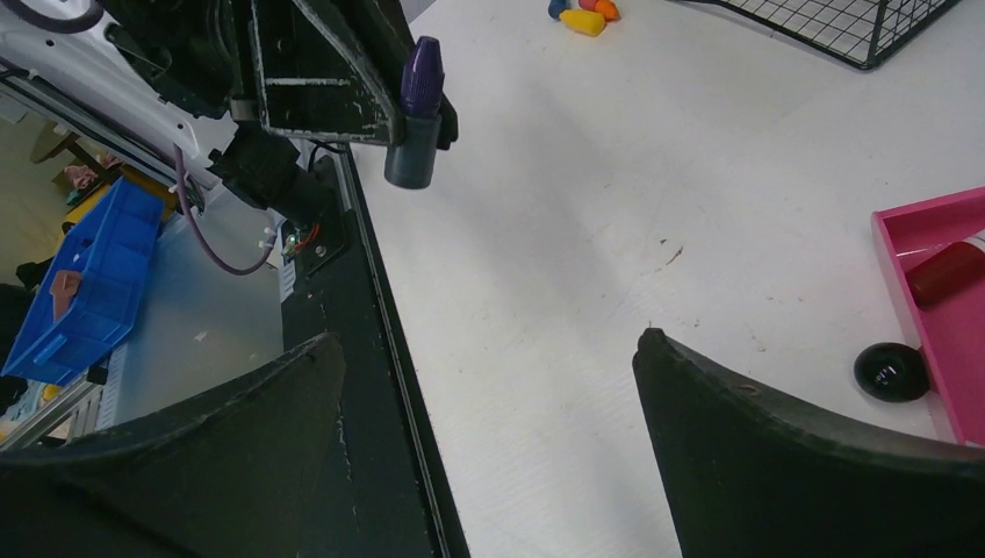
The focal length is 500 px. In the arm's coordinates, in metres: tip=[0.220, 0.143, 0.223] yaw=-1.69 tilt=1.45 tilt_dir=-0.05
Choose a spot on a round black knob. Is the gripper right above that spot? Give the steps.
Round black knob: at (891, 369)
Where the gripper would land: (667, 468)
Offset right in the picture ≈ 0.122 m
Offset up in the picture ≈ 0.028 m
Picture right, in the arm's axes = (cos(yaw), sin(yaw)) = (cos(-1.69), sin(-1.69)) = (-0.119, -0.993)
Picture up, in the arm's axes = (-sin(yaw), cos(yaw)) = (0.993, -0.119)
Move = offset right · picture right + offset up · picture up = 0.122 · (-0.119, -0.993) + 0.028 · (0.993, -0.119) = (0.013, -0.124) m
Target = tip + move = (0.220, 0.143) + (0.013, -0.124) = (0.233, 0.019) m
Length of the move = √(0.013² + (-0.124)²) = 0.125 m
Lined up (within 0.02 m)? 0.125 ≥ 0.02, so no
